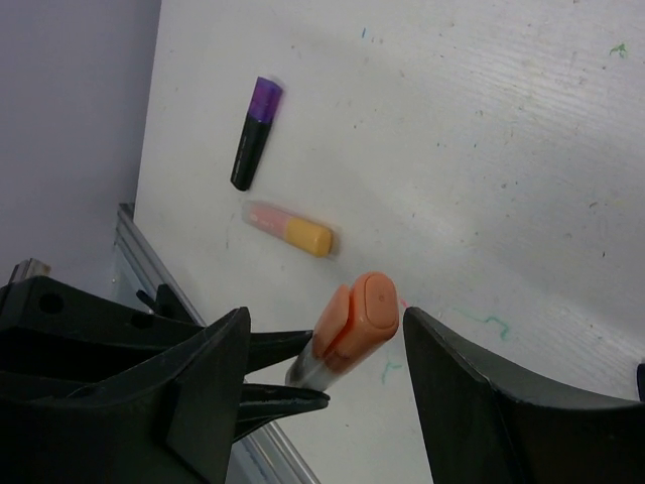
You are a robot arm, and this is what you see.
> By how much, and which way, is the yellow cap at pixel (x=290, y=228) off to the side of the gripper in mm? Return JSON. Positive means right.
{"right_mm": -31}
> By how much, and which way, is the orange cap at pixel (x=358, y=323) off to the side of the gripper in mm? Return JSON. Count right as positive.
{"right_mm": 10}
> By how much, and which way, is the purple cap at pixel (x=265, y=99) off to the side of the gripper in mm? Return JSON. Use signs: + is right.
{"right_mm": -55}
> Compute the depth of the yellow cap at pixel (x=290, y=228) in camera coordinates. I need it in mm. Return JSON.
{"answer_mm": 326}
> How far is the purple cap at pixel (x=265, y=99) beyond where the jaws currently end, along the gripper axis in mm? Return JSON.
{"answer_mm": 234}
